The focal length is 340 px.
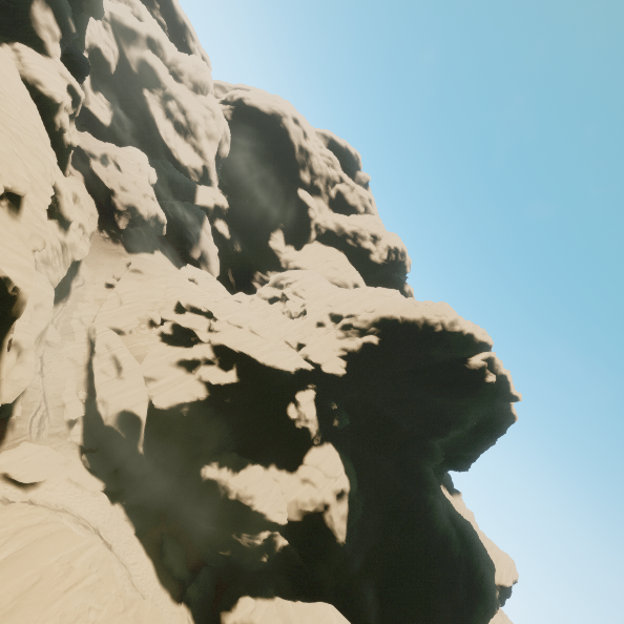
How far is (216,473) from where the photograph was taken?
105ft

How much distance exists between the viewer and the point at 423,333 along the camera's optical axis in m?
43.2

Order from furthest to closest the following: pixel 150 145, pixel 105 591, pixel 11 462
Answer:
pixel 150 145 > pixel 11 462 > pixel 105 591

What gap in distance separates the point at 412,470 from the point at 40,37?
223 feet

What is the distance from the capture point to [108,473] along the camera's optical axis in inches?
1224

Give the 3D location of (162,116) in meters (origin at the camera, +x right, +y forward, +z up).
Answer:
(-31.44, 71.09, 41.02)

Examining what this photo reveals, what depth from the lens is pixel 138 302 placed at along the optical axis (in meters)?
41.2

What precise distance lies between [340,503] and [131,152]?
63.5m

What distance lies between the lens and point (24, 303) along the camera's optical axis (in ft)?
70.3

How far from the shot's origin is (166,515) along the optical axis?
109ft

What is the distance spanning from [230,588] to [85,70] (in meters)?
65.6

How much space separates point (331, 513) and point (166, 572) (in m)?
16.4

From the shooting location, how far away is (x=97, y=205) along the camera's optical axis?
164 feet

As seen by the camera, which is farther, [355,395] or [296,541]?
[355,395]

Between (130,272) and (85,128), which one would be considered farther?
(85,128)

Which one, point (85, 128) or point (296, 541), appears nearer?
point (296, 541)

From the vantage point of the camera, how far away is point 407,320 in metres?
43.0

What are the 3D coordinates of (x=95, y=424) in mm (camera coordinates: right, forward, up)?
(-20537, 31174, -10727)

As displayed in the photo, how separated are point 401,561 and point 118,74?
102190 millimetres

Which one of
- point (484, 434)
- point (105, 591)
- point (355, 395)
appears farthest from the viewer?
point (484, 434)

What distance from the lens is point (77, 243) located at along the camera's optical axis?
1435 inches

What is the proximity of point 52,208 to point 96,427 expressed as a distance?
850 inches

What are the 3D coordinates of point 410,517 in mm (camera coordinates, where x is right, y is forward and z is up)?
(13201, 44731, -27662)
